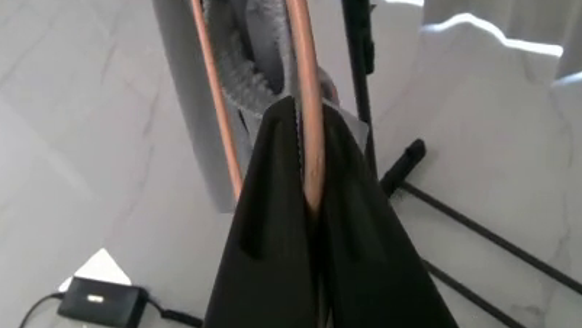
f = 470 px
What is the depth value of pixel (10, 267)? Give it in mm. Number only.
1241
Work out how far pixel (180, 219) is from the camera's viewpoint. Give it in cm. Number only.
126.0
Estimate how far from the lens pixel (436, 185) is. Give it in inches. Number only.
47.2
